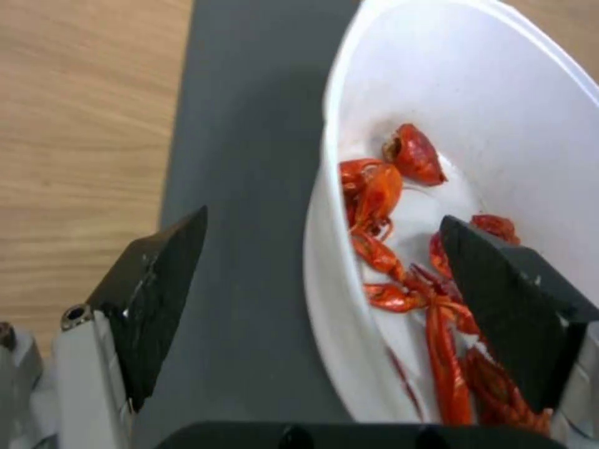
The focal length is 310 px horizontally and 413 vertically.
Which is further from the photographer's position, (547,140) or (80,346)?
(547,140)

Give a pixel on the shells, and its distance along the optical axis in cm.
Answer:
(381, 192), 20.3 cm

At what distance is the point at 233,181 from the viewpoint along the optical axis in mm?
213

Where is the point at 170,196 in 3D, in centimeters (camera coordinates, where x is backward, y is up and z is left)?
(-19.6, 1.4, 8.3)

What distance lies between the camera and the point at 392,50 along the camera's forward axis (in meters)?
0.19

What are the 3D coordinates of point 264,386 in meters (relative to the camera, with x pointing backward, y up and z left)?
(-0.178, -0.071, 0.020)

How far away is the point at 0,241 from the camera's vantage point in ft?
0.53

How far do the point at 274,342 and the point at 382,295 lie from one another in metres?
0.07

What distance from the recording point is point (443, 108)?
218mm

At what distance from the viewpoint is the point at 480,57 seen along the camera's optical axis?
198mm

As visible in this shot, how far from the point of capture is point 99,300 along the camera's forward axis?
0.258 ft

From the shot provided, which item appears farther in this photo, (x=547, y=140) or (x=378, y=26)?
(x=547, y=140)

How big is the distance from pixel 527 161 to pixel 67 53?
0.33m

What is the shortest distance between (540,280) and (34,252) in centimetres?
22.7

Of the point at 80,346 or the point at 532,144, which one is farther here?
the point at 532,144

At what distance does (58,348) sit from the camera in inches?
2.67

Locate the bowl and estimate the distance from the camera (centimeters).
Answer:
(474,94), 20.9 centimeters

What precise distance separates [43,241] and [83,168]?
0.04m

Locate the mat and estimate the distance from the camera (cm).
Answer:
(249, 125), 23.2 cm

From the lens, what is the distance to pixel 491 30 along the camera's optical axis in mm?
189
